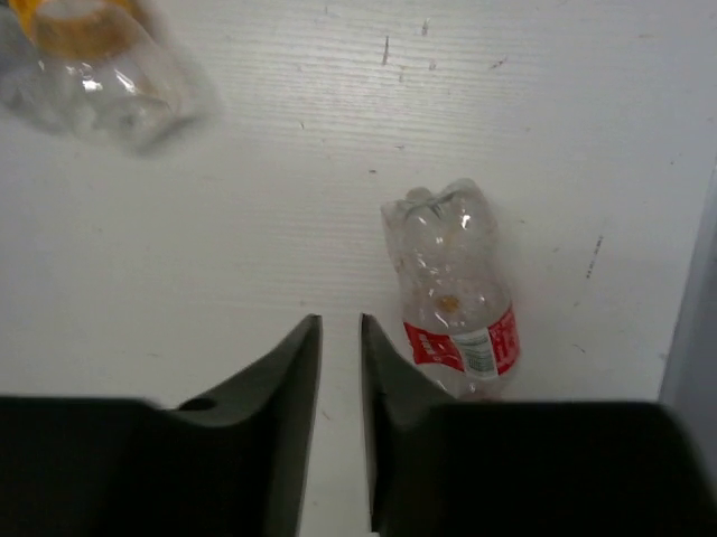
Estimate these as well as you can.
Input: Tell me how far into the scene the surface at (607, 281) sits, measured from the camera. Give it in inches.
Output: 10.3
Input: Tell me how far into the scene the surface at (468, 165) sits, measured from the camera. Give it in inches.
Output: 10.2
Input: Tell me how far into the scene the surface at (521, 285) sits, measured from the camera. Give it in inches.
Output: 10.7
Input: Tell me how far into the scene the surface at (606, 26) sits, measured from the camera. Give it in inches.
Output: 9.1
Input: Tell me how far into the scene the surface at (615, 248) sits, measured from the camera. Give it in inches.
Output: 10.1
